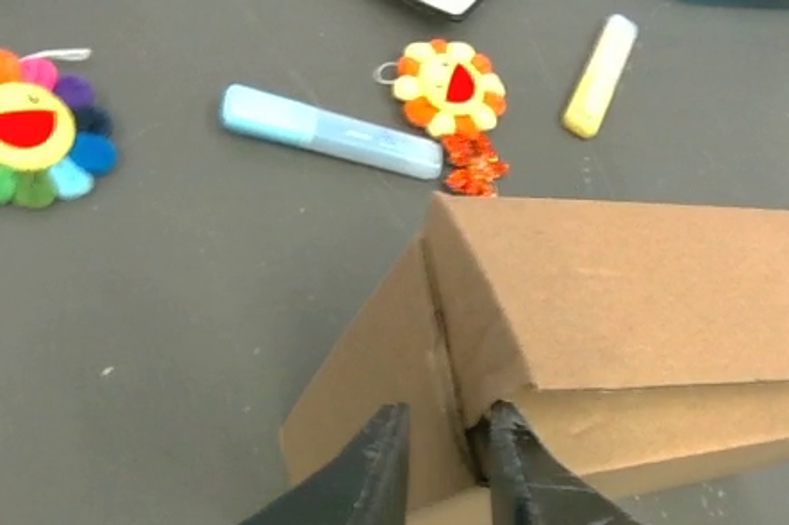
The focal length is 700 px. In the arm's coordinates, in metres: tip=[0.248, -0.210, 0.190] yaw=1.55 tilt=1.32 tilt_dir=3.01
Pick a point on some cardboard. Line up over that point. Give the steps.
Cardboard: pixel (675, 345)
Spot straight below the gripper: (436, 426)
Gap right in the picture ≈ 0.048 m
Gap up in the picture ≈ 0.018 m
Picture right, in the arm's axes = (cos(yaw), sin(yaw)) = (cos(1.55), sin(1.55)) = (0.021, 1.000)
Picture up, in the arm's axes = (-sin(yaw), cos(yaw)) = (-1.000, 0.021)
Move = gap right × picture right + gap up × picture up = 0.048 × (0.021, 1.000) + 0.018 × (-1.000, 0.021) = (-0.017, 0.048) m
Goal = tip + move = (0.248, -0.210) + (-0.017, 0.048) = (0.231, -0.162) m
Length of the move = √((-0.017)² + 0.048²) = 0.051 m
Already lined up (within 0.02 m)? 0.051 ≥ 0.02, so no
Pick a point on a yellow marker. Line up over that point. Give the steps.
Yellow marker: pixel (593, 97)
Spot straight below the gripper: (436, 426)
Gap right in the picture ≈ 0.167 m
Gap up in the picture ≈ 0.283 m
Picture right, in the arm's axes = (cos(yaw), sin(yaw)) = (cos(1.55), sin(1.55)) = (0.021, 1.000)
Picture up, in the arm's axes = (-sin(yaw), cos(yaw)) = (-1.000, 0.021)
Move = gap right × picture right + gap up × picture up = 0.167 × (0.021, 1.000) + 0.283 × (-1.000, 0.021) = (-0.279, 0.173) m
Goal = tip + move = (0.248, -0.210) + (-0.279, 0.173) = (-0.031, -0.037) m
Length of the move = √((-0.279)² + 0.173²) = 0.328 m
Already lined up (within 0.02 m)? 0.328 ≥ 0.02, so no
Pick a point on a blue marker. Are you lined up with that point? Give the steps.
Blue marker: pixel (263, 115)
Spot straight below the gripper: (436, 426)
Gap right in the picture ≈ -0.036 m
Gap up in the picture ≈ 0.197 m
Picture right, in the arm's axes = (cos(yaw), sin(yaw)) = (cos(1.55), sin(1.55)) = (0.021, 1.000)
Picture up, in the arm's axes = (-sin(yaw), cos(yaw)) = (-1.000, 0.021)
Move = gap right × picture right + gap up × picture up = -0.036 × (0.021, 1.000) + 0.197 × (-1.000, 0.021) = (-0.198, -0.032) m
Goal = tip + move = (0.248, -0.210) + (-0.198, -0.032) = (0.050, -0.242) m
Length of the move = √((-0.198)² + (-0.032)²) = 0.201 m
Lined up (within 0.02 m)? 0.201 ≥ 0.02, so no
